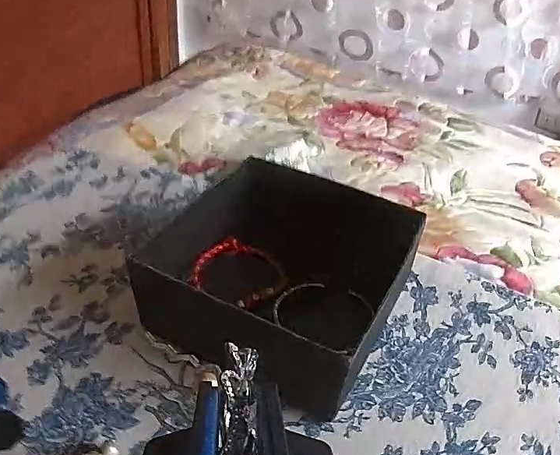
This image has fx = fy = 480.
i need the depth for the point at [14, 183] The point at [14, 183] sits about 40.3 centimeters away.
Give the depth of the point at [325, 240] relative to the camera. Looks like 31.8 centimeters.
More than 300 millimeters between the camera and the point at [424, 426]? nope
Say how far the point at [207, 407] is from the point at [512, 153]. About 121.7 centimeters apart.
